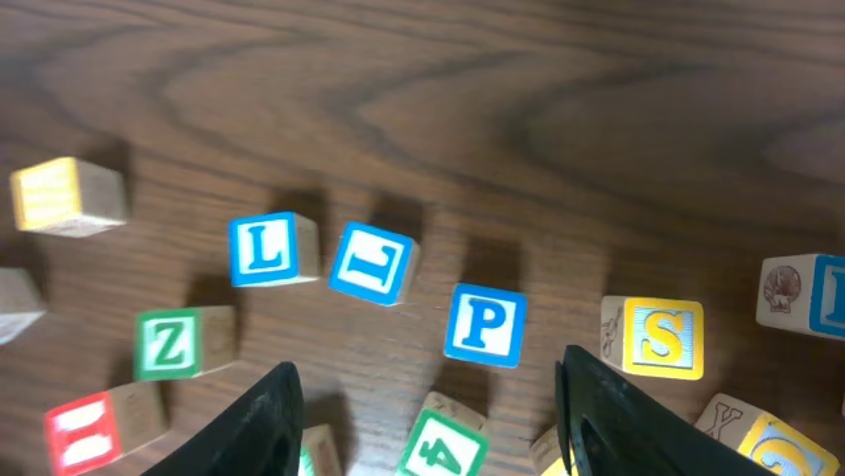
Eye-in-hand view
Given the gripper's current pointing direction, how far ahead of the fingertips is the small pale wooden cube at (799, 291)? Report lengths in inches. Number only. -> 2.9
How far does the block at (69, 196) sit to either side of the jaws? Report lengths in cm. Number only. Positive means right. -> -16.8
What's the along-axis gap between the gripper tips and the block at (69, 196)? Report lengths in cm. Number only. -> 11.9
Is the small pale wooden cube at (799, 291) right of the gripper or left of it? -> right
